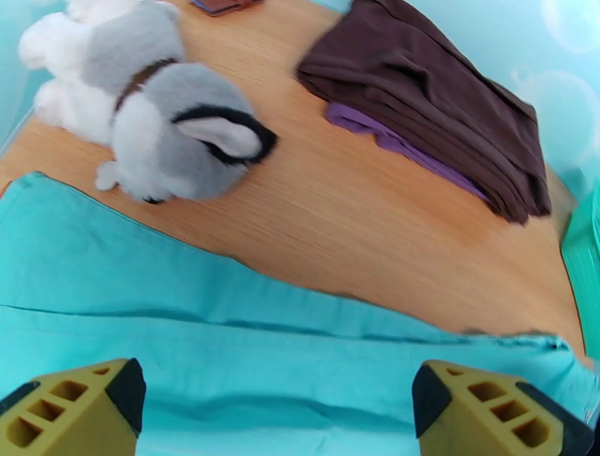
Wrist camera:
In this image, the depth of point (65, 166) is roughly 9.4 inches.
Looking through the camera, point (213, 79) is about 7.7 inches away.
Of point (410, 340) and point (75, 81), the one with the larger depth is point (410, 340).
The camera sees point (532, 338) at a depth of 11.7 inches.
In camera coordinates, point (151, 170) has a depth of 7.5 inches.
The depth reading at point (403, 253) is 11.5 inches.
